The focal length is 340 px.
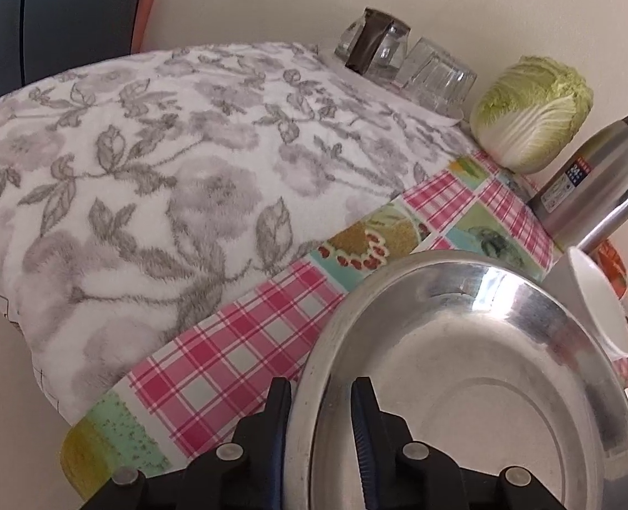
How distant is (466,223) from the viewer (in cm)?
30.6

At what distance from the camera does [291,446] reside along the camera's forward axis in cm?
8.1

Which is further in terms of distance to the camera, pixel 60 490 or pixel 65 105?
pixel 65 105

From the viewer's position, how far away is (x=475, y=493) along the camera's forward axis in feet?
0.190

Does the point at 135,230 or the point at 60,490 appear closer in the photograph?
the point at 60,490

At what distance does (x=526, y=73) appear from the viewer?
0.366 m

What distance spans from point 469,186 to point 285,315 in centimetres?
29.7

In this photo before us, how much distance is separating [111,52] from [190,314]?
50.28 inches

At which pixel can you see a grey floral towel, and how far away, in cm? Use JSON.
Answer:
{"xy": [152, 186], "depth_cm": 19.6}

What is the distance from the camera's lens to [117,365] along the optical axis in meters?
0.125

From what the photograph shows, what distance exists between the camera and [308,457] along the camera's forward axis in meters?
0.079

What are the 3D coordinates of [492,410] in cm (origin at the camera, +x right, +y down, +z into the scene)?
(9.4, 7.9, 14.7)

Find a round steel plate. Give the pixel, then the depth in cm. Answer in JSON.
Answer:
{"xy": [473, 408], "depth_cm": 14.5}

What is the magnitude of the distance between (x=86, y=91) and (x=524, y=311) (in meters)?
0.398

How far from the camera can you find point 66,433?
0.334 ft

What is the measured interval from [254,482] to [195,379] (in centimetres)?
7.9

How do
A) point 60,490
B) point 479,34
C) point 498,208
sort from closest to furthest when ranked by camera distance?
point 60,490
point 498,208
point 479,34

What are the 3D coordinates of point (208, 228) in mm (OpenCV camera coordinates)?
(-61, -16, 190)

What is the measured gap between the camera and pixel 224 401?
131 mm
